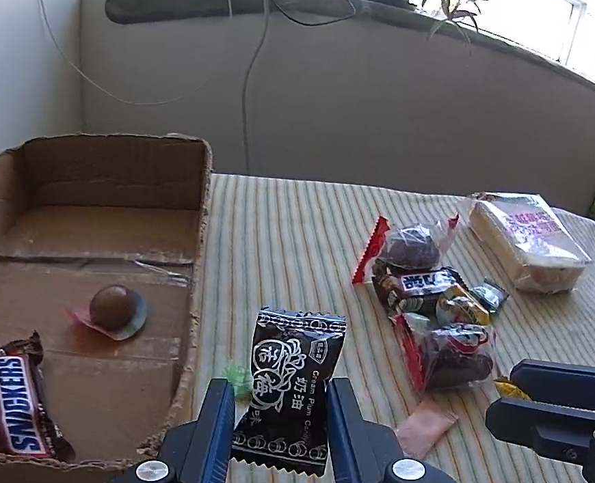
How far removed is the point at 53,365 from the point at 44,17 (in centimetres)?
51.1

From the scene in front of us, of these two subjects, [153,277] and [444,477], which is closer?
[444,477]

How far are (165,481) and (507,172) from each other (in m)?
0.93

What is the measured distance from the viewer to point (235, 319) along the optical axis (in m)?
0.25

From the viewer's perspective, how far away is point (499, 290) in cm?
31.8

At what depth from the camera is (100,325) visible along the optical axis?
0.701 ft

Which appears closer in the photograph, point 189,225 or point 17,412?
point 17,412

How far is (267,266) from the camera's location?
0.978ft

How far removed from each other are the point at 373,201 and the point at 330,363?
302 mm

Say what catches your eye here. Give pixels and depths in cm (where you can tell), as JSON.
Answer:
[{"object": "shallow cardboard box", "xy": [124, 185], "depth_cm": 32.2}, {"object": "round brown sweet", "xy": [111, 306], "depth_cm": 21.6}, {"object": "pink sachet", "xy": [424, 425], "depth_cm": 20.0}, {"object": "wrapped cake slice", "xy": [526, 243], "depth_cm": 33.0}, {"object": "small green candy", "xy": [234, 376]}, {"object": "black plum candy packet", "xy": [291, 391], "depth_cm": 11.6}]

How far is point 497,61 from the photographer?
27.41 inches

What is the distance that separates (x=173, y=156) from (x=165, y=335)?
5.94 inches

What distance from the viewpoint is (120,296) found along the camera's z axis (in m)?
0.22

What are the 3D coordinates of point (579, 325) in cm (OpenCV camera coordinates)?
(24.2, 6.5, 29.7)

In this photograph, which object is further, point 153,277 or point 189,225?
point 189,225

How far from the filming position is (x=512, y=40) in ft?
4.67

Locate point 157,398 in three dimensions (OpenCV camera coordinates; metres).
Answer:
(-0.068, 0.076, 0.188)

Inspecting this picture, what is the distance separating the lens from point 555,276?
1.028 feet
